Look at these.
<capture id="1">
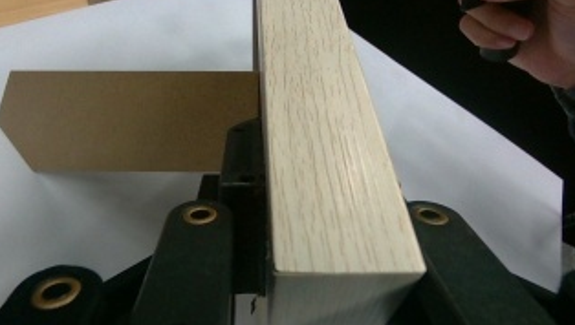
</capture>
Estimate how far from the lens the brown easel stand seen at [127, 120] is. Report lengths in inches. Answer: 9.0 inches
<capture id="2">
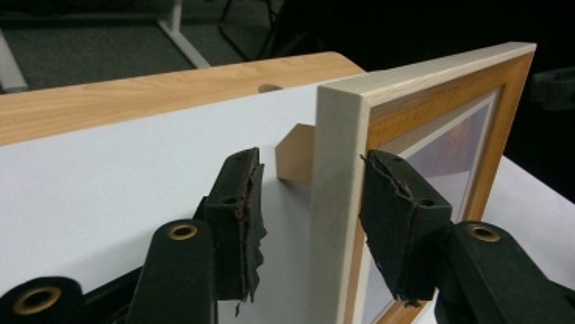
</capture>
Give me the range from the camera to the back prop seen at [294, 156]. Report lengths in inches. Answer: 13.2 inches
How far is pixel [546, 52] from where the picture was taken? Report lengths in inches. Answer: 35.6 inches
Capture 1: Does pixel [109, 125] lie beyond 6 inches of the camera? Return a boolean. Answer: true
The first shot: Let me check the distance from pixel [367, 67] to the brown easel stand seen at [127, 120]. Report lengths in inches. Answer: 14.0 inches
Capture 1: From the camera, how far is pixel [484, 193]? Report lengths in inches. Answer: 17.3 inches
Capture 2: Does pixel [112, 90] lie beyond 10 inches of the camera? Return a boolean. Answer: true
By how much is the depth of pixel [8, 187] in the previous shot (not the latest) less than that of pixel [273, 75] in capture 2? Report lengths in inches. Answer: 12.7 inches
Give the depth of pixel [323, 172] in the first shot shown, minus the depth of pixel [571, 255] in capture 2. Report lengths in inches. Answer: -13.2 inches
